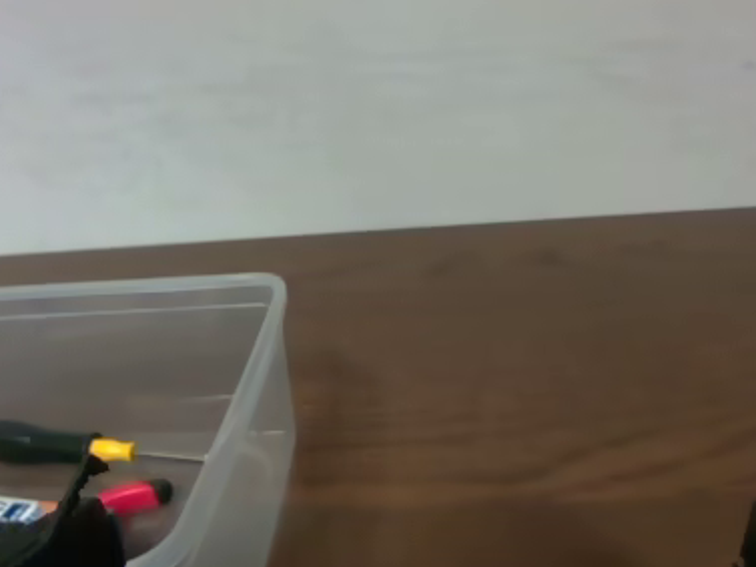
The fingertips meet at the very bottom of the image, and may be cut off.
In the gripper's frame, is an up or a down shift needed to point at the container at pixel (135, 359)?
down
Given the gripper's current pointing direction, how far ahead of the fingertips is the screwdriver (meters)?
about 0.224 m
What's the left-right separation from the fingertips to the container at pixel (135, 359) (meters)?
left by 0.158 m
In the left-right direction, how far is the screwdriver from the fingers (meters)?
left by 0.235 m
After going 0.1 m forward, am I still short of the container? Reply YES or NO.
YES
